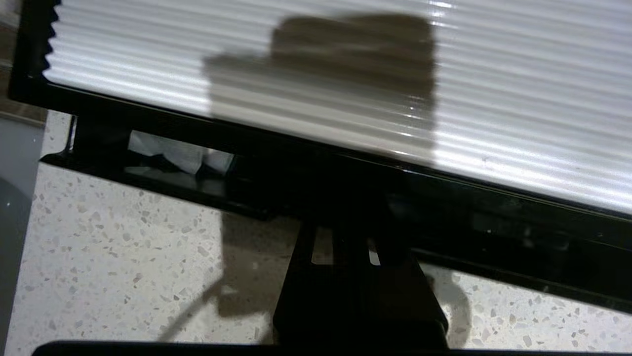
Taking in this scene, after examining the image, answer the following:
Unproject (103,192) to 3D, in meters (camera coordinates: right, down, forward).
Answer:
(-0.113, 0.006, 0.169)

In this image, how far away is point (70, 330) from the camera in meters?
0.18

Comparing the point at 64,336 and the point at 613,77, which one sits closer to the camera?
the point at 613,77

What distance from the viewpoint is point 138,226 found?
16.9cm

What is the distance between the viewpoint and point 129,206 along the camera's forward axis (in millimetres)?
168

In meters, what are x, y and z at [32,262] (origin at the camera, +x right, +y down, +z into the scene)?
(-0.158, 0.045, 0.177)

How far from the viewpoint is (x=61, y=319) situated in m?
0.18

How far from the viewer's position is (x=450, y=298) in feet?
0.50

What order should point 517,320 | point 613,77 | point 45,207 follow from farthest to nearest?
point 45,207 → point 517,320 → point 613,77

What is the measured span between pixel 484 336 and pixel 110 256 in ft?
0.64

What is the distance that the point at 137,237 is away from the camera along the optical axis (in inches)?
6.65

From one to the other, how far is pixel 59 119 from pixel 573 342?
0.28 metres

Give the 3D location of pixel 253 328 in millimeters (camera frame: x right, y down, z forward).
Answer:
(-33, 76, 165)

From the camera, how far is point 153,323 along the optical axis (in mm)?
171

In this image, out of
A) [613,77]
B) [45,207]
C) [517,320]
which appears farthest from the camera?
[45,207]

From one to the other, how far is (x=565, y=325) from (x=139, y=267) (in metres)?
0.21

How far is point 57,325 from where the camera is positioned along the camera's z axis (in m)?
0.18

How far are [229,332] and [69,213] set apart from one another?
0.11 m

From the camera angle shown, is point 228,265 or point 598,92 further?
point 228,265

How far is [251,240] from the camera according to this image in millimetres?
162

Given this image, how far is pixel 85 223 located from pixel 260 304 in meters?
0.10

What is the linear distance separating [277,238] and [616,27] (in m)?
0.14

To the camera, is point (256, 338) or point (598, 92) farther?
point (256, 338)
